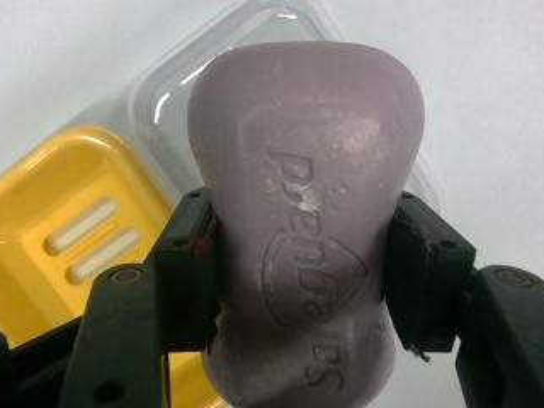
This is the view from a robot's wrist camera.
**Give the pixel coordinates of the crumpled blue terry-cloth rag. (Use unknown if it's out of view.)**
unknown

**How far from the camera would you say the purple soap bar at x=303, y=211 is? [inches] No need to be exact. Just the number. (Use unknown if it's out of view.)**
3

